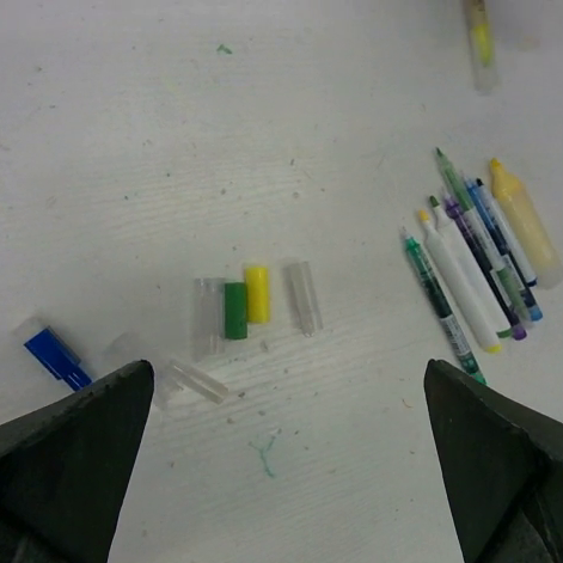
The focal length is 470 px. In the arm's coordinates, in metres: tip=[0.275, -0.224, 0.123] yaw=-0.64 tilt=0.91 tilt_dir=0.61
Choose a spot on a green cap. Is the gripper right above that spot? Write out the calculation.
Green cap: pixel (234, 292)
Going straight down, the gripper lands at: (226, 336)
Gap right in the image ≈ 0.005 m
Gap up in the image ≈ 0.024 m
Image right, in the arm's axes = (cos(yaw), sin(yaw)) = (cos(-0.64), sin(-0.64)) = (0.802, -0.597)
Image up, in the arm's axes = (-sin(yaw), cos(yaw)) = (0.597, 0.802)
Move = gap right × image right + gap up × image up = 0.005 × (0.802, -0.597) + 0.024 × (0.597, 0.802) = (0.018, 0.016) m
Target = tip + move = (0.275, -0.224) + (0.018, 0.016) = (0.293, -0.208) m
Distance to move = √(0.018² + 0.016²) = 0.024 m
Lined up (within 0.02 m)? 0.024 ≥ 0.02, so no
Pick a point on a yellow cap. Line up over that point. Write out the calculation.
Yellow cap: pixel (256, 275)
Going straight down, the gripper lands at: (226, 336)
Gap right in the image ≈ 0.016 m
Gap up in the image ≈ 0.033 m
Image right, in the arm's axes = (cos(yaw), sin(yaw)) = (cos(-0.64), sin(-0.64)) = (0.802, -0.597)
Image up, in the arm's axes = (-sin(yaw), cos(yaw)) = (0.597, 0.802)
Move = gap right × image right + gap up × image up = 0.016 × (0.802, -0.597) + 0.033 × (0.597, 0.802) = (0.033, 0.017) m
Target = tip + move = (0.275, -0.224) + (0.033, 0.017) = (0.308, -0.207) m
Distance to move = √(0.033² + 0.017²) = 0.037 m
Lined up before moving (within 0.02 m)? 0.037 ≥ 0.02, so no
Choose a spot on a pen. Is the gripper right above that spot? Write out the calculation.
Pen: pixel (421, 263)
Going straight down, the gripper lands at: (226, 336)
Gap right in the image ≈ 0.123 m
Gap up in the image ≈ 0.042 m
Image right, in the arm's axes = (cos(yaw), sin(yaw)) = (cos(-0.64), sin(-0.64)) = (0.802, -0.597)
Image up, in the arm's axes = (-sin(yaw), cos(yaw)) = (0.597, 0.802)
Move = gap right × image right + gap up × image up = 0.123 × (0.802, -0.597) + 0.042 × (0.597, 0.802) = (0.124, -0.040) m
Target = tip + move = (0.275, -0.224) + (0.124, -0.040) = (0.399, -0.264) m
Distance to move = √(0.124² + (-0.040)²) = 0.130 m
Lined up (within 0.02 m)? 0.130 ≥ 0.02, so no
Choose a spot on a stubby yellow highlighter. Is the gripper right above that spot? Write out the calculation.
Stubby yellow highlighter: pixel (508, 188)
Going straight down, the gripper lands at: (226, 336)
Gap right in the image ≈ 0.191 m
Gap up in the image ≈ 0.095 m
Image right, in the arm's axes = (cos(yaw), sin(yaw)) = (cos(-0.64), sin(-0.64)) = (0.802, -0.597)
Image up, in the arm's axes = (-sin(yaw), cos(yaw)) = (0.597, 0.802)
Move = gap right × image right + gap up × image up = 0.191 × (0.802, -0.597) + 0.095 × (0.597, 0.802) = (0.210, -0.038) m
Target = tip + move = (0.275, -0.224) + (0.210, -0.038) = (0.485, -0.262) m
Distance to move = √(0.210² + (-0.038)²) = 0.213 m
Lined up (within 0.02 m)? 0.213 ≥ 0.02, so no
